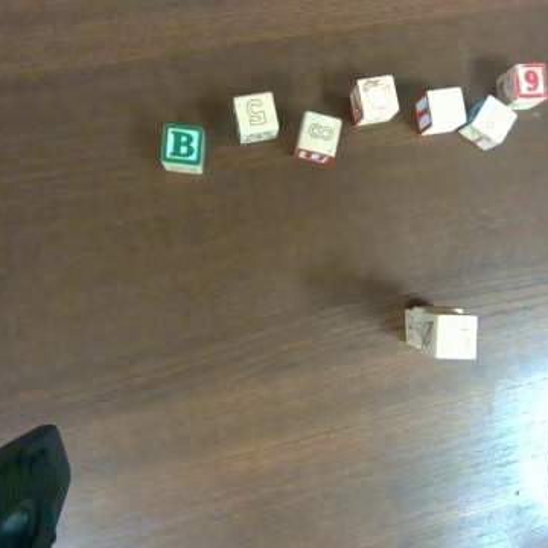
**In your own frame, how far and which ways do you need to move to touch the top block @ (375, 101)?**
Right by 50 millimetres, up by 23 millimetres, forward by 350 millimetres.

